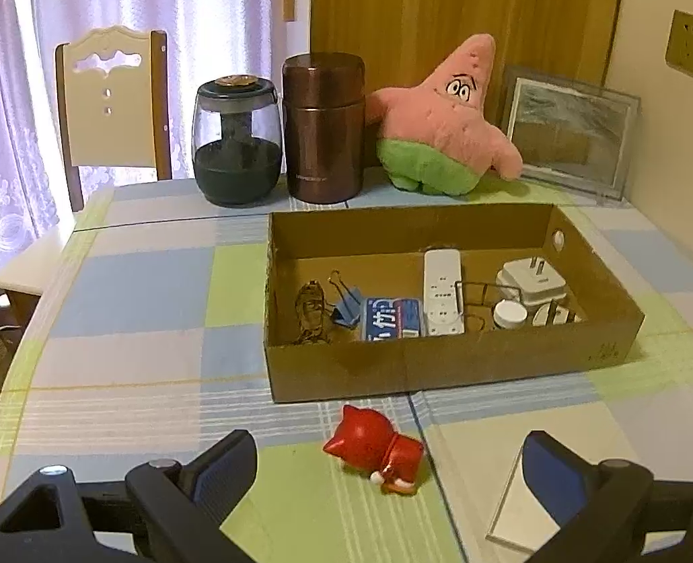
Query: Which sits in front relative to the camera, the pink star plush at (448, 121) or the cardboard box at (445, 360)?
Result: The cardboard box
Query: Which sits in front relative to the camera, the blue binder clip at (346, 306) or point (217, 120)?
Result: The blue binder clip at (346, 306)
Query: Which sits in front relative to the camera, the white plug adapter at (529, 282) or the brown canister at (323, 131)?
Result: The white plug adapter
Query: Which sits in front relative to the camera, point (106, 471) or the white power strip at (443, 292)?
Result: Point (106, 471)
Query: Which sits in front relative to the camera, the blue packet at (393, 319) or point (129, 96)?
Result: The blue packet at (393, 319)
